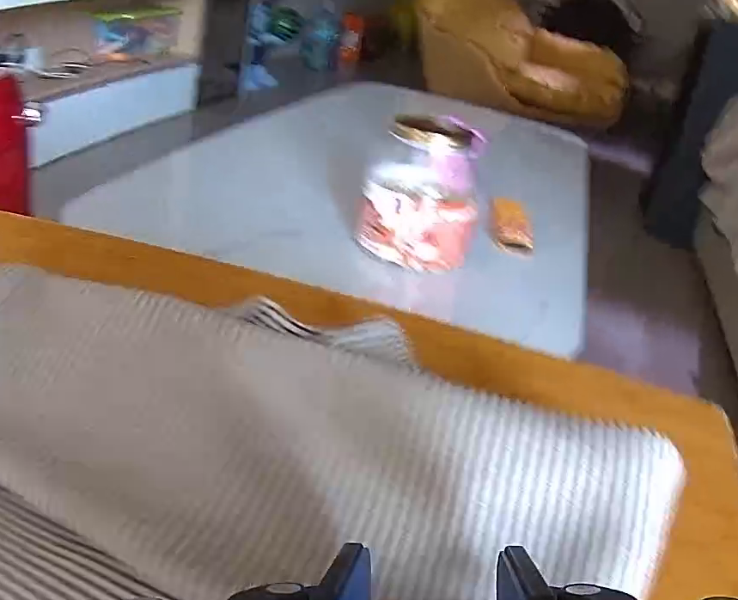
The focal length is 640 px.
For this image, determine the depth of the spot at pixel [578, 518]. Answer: 15.6 cm
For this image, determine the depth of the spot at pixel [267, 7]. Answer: 296.9 cm
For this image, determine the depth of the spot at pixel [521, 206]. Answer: 82.0 cm
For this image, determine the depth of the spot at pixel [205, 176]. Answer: 81.2 cm
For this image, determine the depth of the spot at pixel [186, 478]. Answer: 18.9 cm
